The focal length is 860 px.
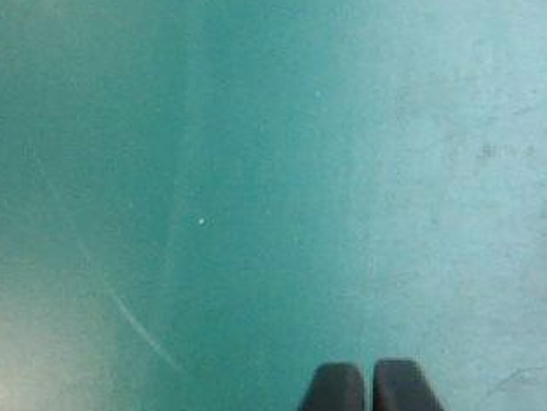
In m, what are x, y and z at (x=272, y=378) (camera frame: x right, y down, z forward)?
(0.000, 0.067, 0.336)

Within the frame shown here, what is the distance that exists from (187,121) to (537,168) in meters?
0.14

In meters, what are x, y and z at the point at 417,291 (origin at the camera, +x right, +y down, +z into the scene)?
(0.057, 0.034, 0.337)

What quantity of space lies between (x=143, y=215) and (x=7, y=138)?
0.207 feet

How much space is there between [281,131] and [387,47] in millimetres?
57

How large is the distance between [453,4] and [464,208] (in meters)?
0.09

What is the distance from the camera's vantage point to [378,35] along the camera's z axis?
35.6 centimetres

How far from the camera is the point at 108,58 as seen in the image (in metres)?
0.36

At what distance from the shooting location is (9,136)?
0.36 m

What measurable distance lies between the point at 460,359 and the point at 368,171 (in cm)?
8.3

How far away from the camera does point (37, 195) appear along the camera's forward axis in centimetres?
35.5

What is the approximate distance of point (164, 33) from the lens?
1.191 feet

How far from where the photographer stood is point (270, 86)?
35.5cm

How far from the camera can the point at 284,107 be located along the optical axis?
35.3 cm

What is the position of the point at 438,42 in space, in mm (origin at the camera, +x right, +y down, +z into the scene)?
(68, -68, 353)

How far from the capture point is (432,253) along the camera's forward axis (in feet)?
1.11

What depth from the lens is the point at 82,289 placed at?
347mm

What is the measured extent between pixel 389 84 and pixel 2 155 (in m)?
0.16
